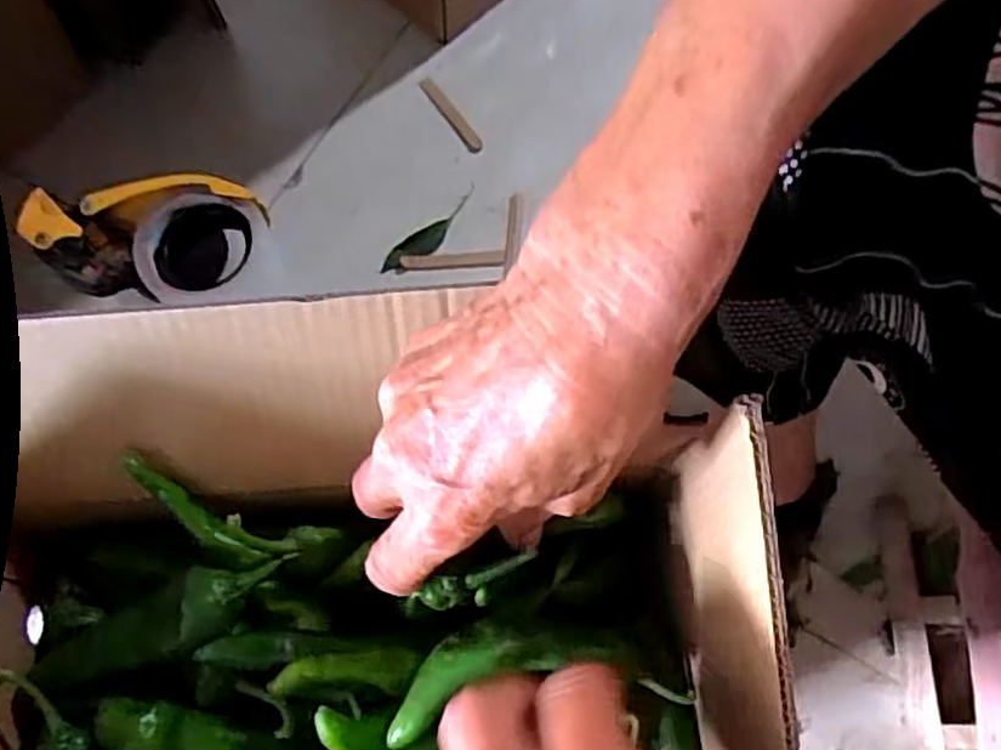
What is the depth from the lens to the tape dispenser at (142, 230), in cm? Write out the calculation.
Edge pixels: (16, 235), (268, 212)
True size across the line of sight ~ 19.3 cm
Size in the image = sqrt((268 - 16)**2 + (235 - 212)**2) = 253 px
Focal length ~ 790 px
Depth = focal length * true size / size in the image = 790 * 19.3 / 253 = 60.3 cm
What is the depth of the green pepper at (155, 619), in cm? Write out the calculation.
Edge pixels: (48, 692), (280, 560)
True size across the line of sight ~ 11.1 cm
Size in the image = sqrt((280 - 48)**2 + (692 - 560)**2) = 267 px
Depth = focal length * true size / size in the image = 790 * 11.1 / 267 = 32.8 cm
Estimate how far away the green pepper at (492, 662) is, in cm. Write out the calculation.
Edge pixels: (388, 731), (634, 652)
True size across the line of sight ~ 9.5 cm
Size in the image = sqrt((634 - 388)**2 + (731 - 652)**2) = 258 px
Depth = focal length * true size / size in the image = 790 * 9.5 / 258 = 29.1 cm
